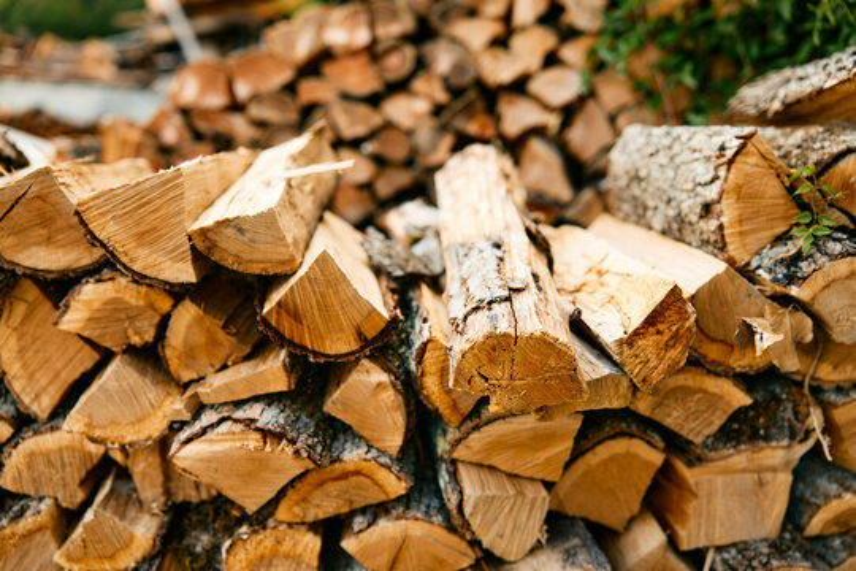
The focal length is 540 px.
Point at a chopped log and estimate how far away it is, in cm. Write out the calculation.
Location: (501, 291)
Edges: (463, 151), (530, 408)
Apparent span = √((530 − 463)² + (408 − 151)²) = 266 px
Real span ≈ 26.4 cm
Distance = focal length × real span ÷ apparent span = 540 × 26.4 ÷ 266 = 53.6 cm
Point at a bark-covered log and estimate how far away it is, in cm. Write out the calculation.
Location: (703, 187)
Edges: (609, 159), (798, 213)
Apparent span = √((798 − 609)² + (213 − 159)²) = 197 px
Real span ≈ 23.5 cm
Distance = focal length × real span ÷ apparent span = 540 × 23.5 ÷ 197 = 64.4 cm
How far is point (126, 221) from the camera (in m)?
0.545
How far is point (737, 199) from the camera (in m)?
0.625
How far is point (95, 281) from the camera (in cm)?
60.3
